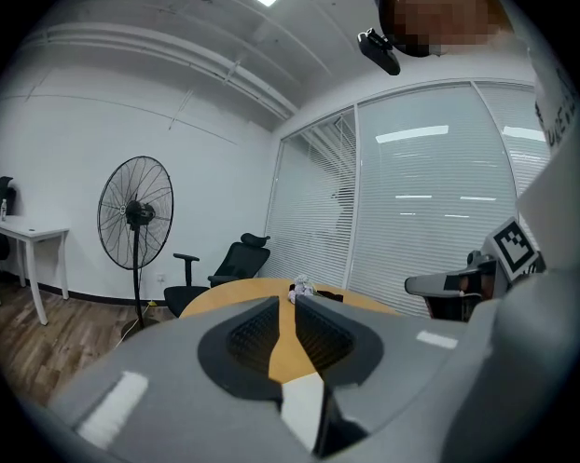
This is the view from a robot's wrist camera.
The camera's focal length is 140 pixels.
what's the real distance the spot at <285, 315> to the spot at <344, 299>
(Unit: centimetres)
41.3 cm
depth of the spot at <352, 232>
(Unit: centimetres)
96.5 cm
Is it the case that the spot at <285, 315> is closer to the camera than the spot at <192, 134>? Answer yes or no.
yes
Tell me whether the spot at <295, 112> is closer to the camera than the spot at <344, 299>. Answer yes or no.
no
